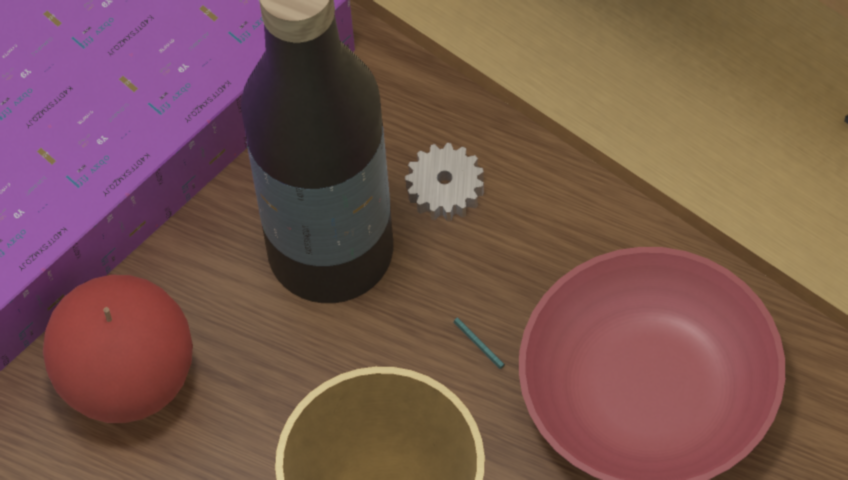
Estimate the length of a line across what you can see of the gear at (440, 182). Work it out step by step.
True span ~ 3.6 cm
Endpoints: (406, 182), (482, 182)
Span in the image = 482 - 406 = 76 px
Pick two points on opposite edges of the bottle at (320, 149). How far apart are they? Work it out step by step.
True span ~ 5.9 cm
Endpoints: (249, 156), (384, 143)
Span in the image = sqrt((384 - 249)**2 + (156 - 143)**2) = 136 px
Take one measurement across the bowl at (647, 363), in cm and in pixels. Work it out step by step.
True span ~ 11.9 cm
Endpoints: (519, 363), (784, 363)
Span in the image = 784 - 519 = 265 px
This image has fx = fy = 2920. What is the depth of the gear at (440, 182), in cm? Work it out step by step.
Distance from the camera = focal length * true span / span in the image = 2920 * 3.6 / 76 = 138.3 cm
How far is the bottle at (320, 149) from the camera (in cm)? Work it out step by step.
Distance from the camera = focal length * true span / span in the image = 2920 * 5.9 / 136 = 126.7 cm
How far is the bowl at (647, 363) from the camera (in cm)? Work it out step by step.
Distance from the camera = focal length * true span / span in the image = 2920 * 11.9 / 265 = 131.1 cm
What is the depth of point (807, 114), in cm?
138.4
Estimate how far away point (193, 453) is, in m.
1.33
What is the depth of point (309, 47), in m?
1.19
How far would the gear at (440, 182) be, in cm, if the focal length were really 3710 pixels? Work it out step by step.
Distance from the camera = focal length * true span / span in the image = 3710 * 3.6 / 76 = 175.7 cm
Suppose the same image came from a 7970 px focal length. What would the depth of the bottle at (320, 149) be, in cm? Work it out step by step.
Distance from the camera = focal length * true span / span in the image = 7970 * 5.9 / 136 = 345.8 cm
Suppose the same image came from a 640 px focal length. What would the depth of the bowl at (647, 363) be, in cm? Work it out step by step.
Distance from the camera = focal length * true span / span in the image = 640 * 11.9 / 265 = 28.7 cm
